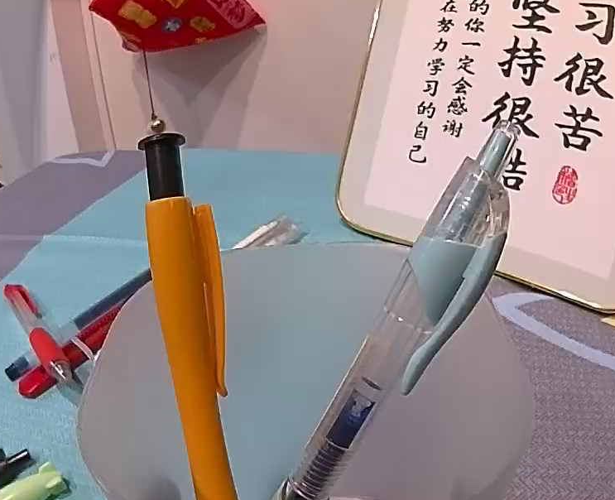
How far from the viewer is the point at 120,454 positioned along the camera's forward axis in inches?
3.30

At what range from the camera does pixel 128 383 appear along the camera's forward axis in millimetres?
93

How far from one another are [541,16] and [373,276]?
0.23 metres

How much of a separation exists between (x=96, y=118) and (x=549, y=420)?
0.78 m

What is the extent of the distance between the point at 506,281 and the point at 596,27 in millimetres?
153

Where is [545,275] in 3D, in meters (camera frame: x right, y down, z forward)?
(0.124, 0.009, 0.247)

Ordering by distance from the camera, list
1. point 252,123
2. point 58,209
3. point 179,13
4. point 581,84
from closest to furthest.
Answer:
point 581,84 < point 58,209 < point 179,13 < point 252,123

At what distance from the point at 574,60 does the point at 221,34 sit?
18.58 inches

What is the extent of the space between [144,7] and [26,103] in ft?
1.17

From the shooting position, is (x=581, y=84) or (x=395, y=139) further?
(x=395, y=139)

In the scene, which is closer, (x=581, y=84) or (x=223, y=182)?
(x=581, y=84)

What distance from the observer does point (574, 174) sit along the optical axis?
9.38 inches

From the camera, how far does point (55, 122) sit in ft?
2.41

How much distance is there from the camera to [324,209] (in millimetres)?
347

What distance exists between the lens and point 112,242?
0.33 metres

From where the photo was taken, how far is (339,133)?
651mm

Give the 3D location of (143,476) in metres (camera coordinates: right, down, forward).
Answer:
(-0.033, 0.044, 0.092)

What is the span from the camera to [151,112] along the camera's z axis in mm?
740

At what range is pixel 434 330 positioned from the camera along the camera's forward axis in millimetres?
78

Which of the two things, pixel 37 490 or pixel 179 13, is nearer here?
pixel 37 490

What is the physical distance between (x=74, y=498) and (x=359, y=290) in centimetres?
13.3

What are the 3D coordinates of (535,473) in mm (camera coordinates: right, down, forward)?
(82, 76, 155)

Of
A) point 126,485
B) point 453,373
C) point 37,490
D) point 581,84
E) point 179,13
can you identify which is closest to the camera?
point 126,485
